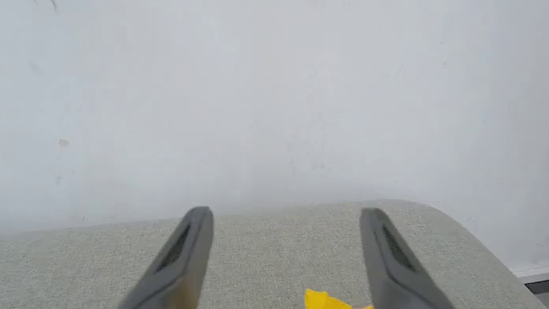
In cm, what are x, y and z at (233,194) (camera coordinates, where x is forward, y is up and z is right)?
(53.2, -5.5, -5.5)

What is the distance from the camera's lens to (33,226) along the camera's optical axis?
19.85 inches

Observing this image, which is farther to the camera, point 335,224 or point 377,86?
point 377,86

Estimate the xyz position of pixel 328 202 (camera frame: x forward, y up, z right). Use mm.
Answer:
(562, -70, 78)

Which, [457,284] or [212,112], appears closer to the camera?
[457,284]

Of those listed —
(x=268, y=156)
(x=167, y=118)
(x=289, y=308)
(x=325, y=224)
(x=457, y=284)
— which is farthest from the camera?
(x=268, y=156)

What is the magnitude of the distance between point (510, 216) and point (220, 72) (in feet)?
1.763

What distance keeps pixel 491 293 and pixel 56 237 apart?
404mm

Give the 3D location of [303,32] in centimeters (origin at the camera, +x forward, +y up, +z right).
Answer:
(44.0, 13.7, 3.3)

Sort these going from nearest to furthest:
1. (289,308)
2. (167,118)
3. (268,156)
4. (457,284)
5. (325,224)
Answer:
(289,308)
(457,284)
(325,224)
(167,118)
(268,156)

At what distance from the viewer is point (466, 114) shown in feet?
1.726

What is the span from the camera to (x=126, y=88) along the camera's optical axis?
0.439 m

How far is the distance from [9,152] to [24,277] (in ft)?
0.649

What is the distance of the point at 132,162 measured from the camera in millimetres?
484

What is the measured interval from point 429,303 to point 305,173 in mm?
462

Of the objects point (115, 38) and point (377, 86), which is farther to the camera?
point (377, 86)

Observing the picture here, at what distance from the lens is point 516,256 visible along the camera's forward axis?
2.281ft

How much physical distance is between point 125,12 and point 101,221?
0.887 feet

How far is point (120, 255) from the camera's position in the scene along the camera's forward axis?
0.347 m

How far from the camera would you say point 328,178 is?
21.39 inches

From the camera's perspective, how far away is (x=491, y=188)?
60.1 centimetres

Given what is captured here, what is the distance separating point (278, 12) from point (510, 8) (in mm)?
284

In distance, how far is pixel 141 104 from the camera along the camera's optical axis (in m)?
0.451
